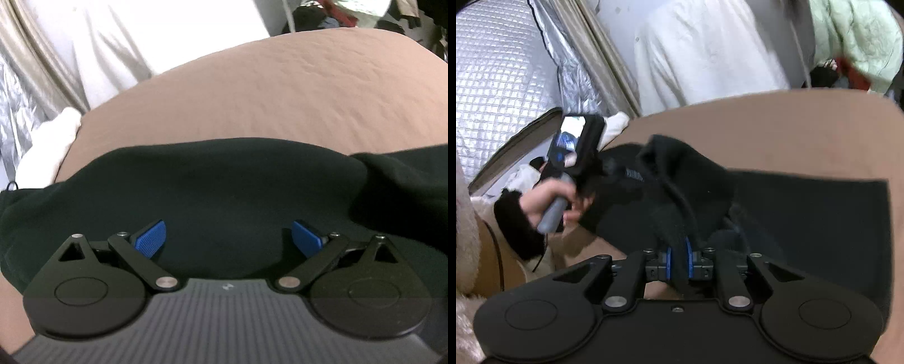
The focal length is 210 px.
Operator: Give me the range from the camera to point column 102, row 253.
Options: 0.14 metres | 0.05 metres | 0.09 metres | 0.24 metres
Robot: 0.09 metres
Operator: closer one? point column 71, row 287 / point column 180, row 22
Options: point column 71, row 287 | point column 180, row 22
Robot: point column 71, row 287
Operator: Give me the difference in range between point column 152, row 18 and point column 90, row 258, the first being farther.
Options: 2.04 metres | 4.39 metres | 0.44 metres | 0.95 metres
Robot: 0.44 metres
